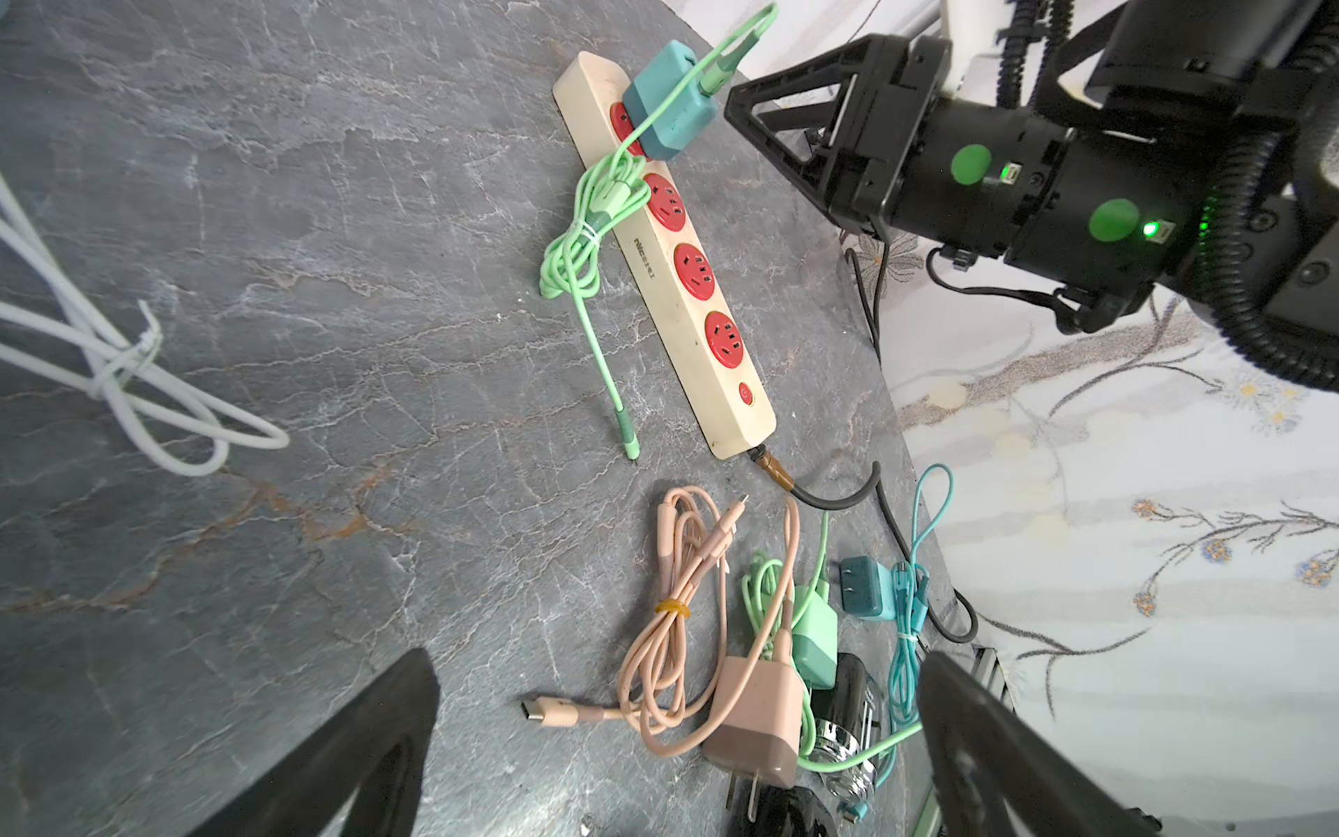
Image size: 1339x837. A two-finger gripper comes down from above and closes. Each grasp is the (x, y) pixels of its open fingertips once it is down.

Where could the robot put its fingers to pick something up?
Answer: [[639, 497], [713, 578]]

